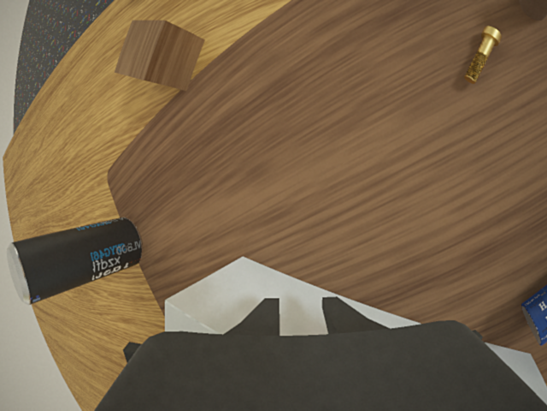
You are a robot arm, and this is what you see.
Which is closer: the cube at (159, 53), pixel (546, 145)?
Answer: pixel (546, 145)
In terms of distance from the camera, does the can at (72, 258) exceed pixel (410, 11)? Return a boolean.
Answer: true
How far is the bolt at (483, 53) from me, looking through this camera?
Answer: 11.1 cm
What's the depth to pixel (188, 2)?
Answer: 20.2 cm
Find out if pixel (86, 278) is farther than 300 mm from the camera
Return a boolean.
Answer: false
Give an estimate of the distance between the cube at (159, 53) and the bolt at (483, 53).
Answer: 21.2 cm
